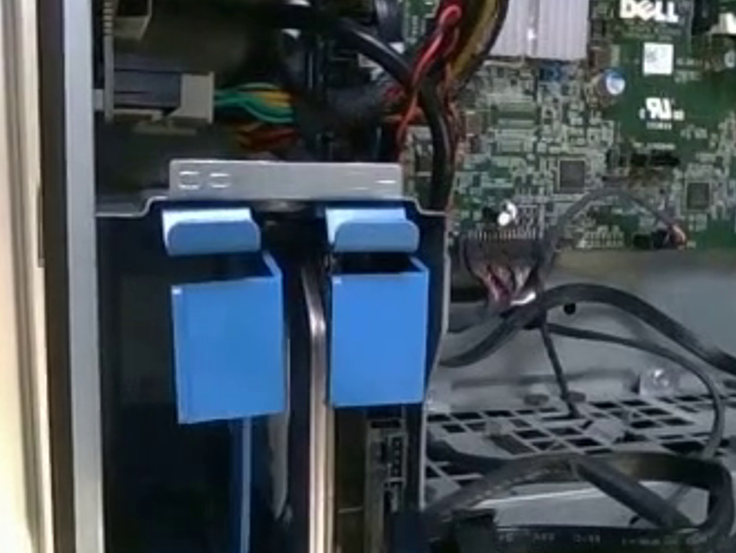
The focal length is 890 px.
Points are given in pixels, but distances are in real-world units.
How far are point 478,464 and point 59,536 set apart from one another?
0.158m

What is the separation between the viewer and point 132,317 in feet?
0.985

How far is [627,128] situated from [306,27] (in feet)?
0.481

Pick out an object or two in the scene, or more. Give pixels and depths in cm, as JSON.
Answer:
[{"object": "disk", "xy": [357, 471], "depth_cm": 17.9}, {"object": "green motherboard", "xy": [725, 68], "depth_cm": 34.9}]

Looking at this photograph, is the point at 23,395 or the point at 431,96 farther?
the point at 23,395

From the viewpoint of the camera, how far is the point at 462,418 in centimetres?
33.1

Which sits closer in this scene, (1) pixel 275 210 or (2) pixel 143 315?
(1) pixel 275 210

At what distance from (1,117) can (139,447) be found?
0.398 ft

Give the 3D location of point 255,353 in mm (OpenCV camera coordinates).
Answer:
(-21, 14, 165)

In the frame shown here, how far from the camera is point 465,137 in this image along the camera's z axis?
0.317 meters

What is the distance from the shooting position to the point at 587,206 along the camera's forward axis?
0.339m

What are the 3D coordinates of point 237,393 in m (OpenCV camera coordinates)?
(-0.024, 0.022, 0.164)

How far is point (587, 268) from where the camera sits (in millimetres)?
353

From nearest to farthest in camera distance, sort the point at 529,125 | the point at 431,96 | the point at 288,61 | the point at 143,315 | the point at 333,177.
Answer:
the point at 333,177
the point at 431,96
the point at 288,61
the point at 143,315
the point at 529,125

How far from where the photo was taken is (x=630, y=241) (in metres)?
0.346

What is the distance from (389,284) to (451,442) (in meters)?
0.145

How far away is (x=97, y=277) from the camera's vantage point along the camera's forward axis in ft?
0.468

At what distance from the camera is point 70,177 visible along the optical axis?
0.454ft
